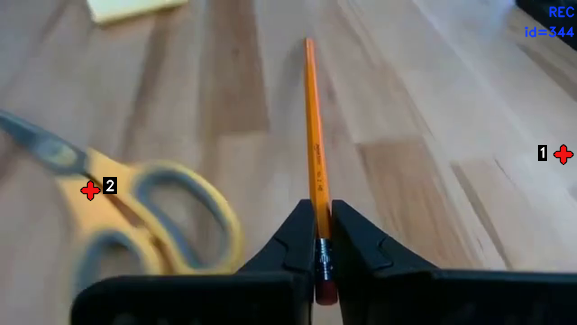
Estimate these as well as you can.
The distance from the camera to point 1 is 14.5 centimetres.
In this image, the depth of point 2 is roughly 13.9 centimetres.
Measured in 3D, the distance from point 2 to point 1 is 23.5 centimetres.
